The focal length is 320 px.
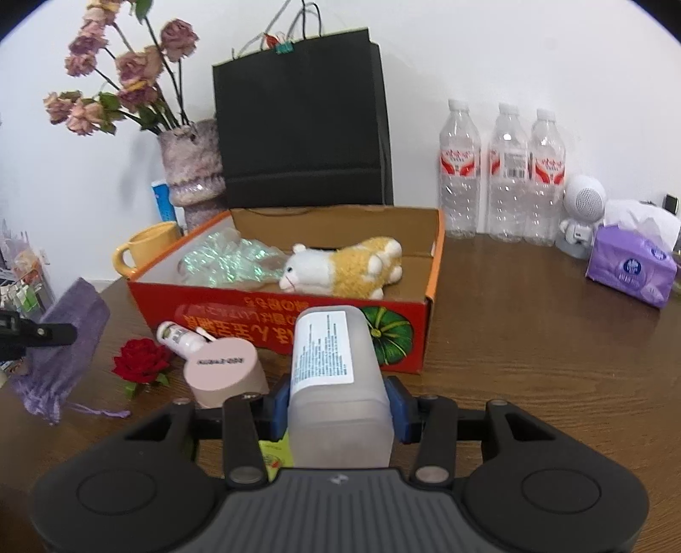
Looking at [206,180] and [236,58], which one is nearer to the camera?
[236,58]

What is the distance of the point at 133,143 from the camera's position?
0.600 meters

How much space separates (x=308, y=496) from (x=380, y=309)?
17.8 centimetres

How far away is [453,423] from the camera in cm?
7.8

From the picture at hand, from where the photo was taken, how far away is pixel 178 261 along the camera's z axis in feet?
1.275

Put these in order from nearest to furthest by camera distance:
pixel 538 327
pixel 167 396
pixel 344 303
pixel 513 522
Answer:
pixel 513 522 < pixel 344 303 < pixel 167 396 < pixel 538 327

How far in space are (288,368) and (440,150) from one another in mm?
385

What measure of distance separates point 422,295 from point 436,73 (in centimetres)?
36.8

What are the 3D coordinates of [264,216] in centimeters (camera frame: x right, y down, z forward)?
(-11.9, -14.0, 47.3)

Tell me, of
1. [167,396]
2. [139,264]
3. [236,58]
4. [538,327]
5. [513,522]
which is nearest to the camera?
[513,522]

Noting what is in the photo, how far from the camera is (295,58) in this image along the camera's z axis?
33.5cm

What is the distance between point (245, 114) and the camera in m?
0.397

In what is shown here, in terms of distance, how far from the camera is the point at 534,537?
3.4 cm

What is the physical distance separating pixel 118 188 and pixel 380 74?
0.758 metres

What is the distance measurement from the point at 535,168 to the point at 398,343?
37.8 cm

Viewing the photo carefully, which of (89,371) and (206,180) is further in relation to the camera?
(206,180)

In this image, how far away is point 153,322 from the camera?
1.101ft

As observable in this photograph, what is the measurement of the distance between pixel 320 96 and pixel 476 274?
12.46 inches

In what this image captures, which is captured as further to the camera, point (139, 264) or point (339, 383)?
point (139, 264)

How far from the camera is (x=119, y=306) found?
41.3 centimetres

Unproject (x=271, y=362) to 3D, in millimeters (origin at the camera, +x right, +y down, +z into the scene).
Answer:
(-63, 51, 282)

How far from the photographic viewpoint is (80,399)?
9.74 inches

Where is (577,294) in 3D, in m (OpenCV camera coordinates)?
(0.303, -0.015, 0.323)
